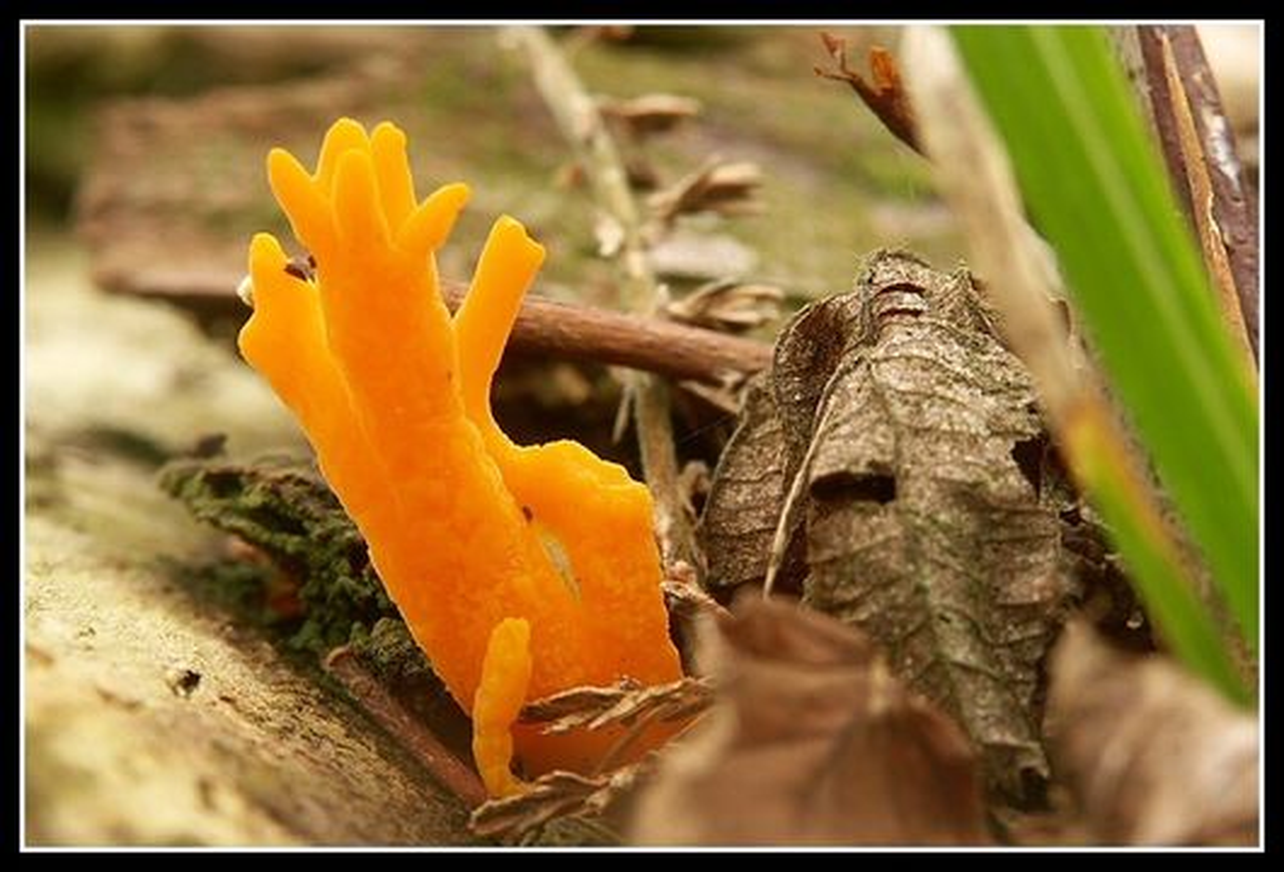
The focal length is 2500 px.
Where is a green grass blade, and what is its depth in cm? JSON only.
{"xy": [1132, 279], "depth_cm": 15.0}
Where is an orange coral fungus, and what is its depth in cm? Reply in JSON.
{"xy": [444, 454], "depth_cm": 18.6}
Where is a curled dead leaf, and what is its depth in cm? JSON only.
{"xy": [810, 747], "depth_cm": 15.2}
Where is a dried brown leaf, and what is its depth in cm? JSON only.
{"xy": [909, 500], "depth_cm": 17.6}
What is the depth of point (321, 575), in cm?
21.7
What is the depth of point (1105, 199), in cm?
15.0
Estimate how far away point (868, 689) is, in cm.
15.4
